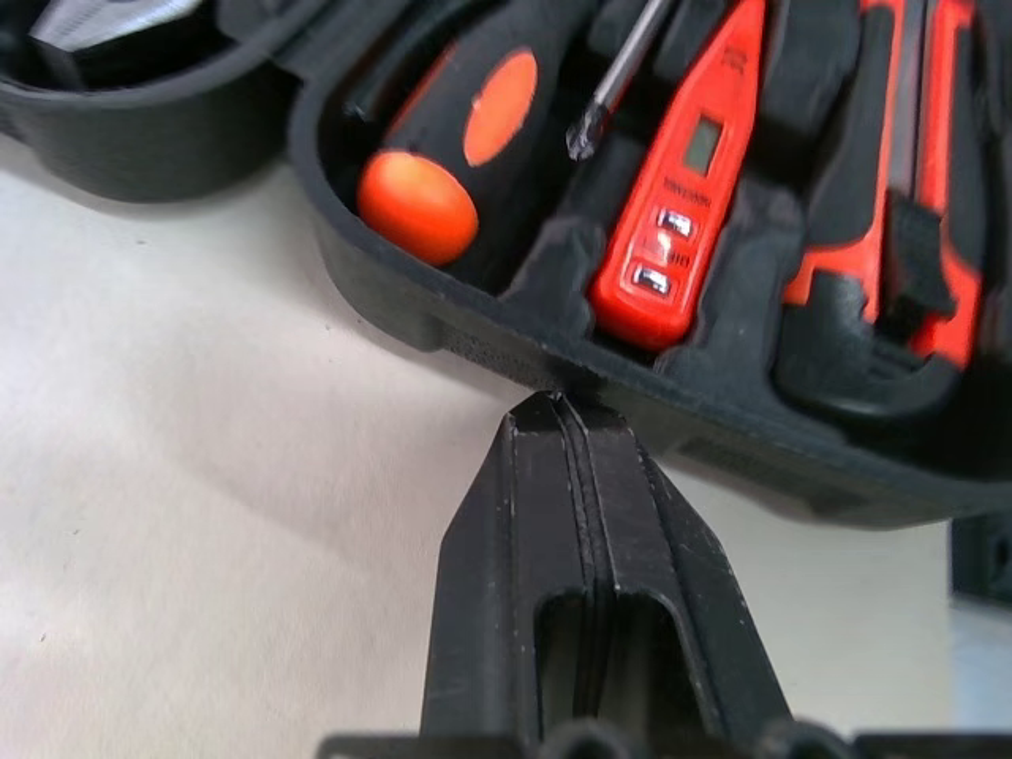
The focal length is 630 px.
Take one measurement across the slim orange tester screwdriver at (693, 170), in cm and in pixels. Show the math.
Physical size ≈ 1.7 cm
Opposite edges: (649, 156), (734, 184)
Apparent size = √((734 - 649)² + (184 - 156)²) = 89 px
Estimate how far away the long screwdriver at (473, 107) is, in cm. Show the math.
Physical size ≈ 2.2 cm
Opposite edges: (425, 78), (533, 145)
Apparent size = √((533 - 425)² + (145 - 78)²) = 127 px
Distance from the camera = focal length · physical size / apparent size = 630 · 2.2 / 127 = 10.9 cm
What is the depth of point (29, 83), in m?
0.10
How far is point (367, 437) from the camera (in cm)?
10.5
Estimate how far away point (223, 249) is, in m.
0.11
